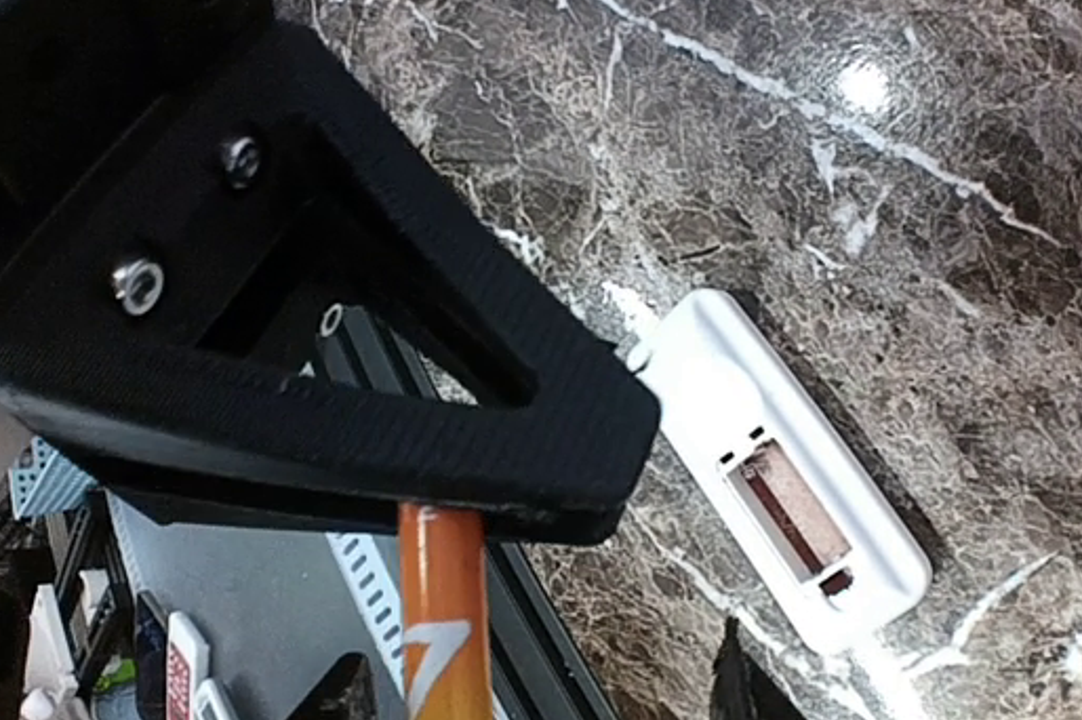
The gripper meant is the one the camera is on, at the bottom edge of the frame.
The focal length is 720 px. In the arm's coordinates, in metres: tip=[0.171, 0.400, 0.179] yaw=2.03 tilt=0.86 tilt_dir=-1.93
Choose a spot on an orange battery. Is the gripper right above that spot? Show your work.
Orange battery: pixel (449, 697)
Where the gripper would land: (542, 688)
Offset right in the image: about 0.007 m, after correcting for the viewing angle (in raw pixels, the point is left of the landing spot)
Offset up in the image: about 0.008 m
Image right, in the arm's axes = (cos(yaw), sin(yaw)) = (cos(2.03), sin(2.03)) = (-0.443, 0.896)
Image up, in the arm's axes = (-sin(yaw), cos(yaw)) = (-0.896, -0.443)
Move = offset right * image right + offset up * image up = 0.007 * (-0.443, 0.896) + 0.008 * (-0.896, -0.443) = (-0.010, 0.003) m
New position = tip + move = (0.171, 0.400) + (-0.010, 0.003) = (0.161, 0.403) m
Length of the move = sqrt((-0.010)^2 + 0.003^2) = 0.010 m
Lined up (within 0.02 m)? 0.010 < 0.02, so yes
